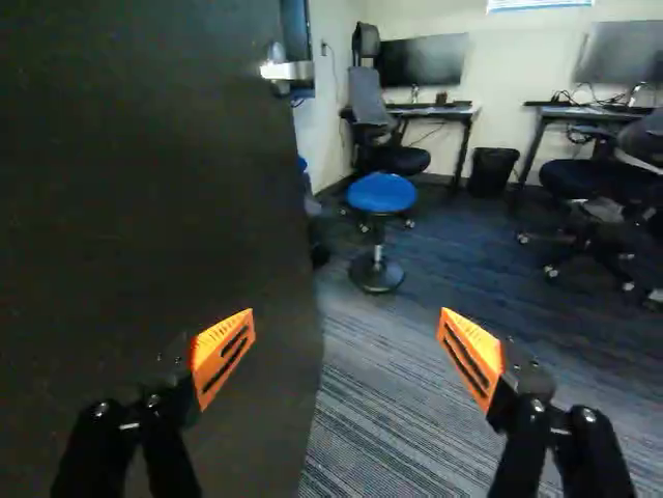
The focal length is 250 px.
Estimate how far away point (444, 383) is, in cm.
96.8
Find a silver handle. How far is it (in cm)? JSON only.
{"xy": [288, 72], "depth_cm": 43.3}
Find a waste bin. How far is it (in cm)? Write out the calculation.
Location: (492, 170)
Edges: (472, 168), (508, 175)
Span in the image = √((508 - 472)² + (175 - 168)²) = 37 px
Actual span ≈ 33.1 cm
Depth = focal length × actual span / span in the image = 250 × 33.1 / 37 = 223.6 cm
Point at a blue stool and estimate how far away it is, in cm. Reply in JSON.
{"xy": [380, 194], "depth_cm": 111.7}
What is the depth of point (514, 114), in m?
2.19
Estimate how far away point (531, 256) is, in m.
1.60
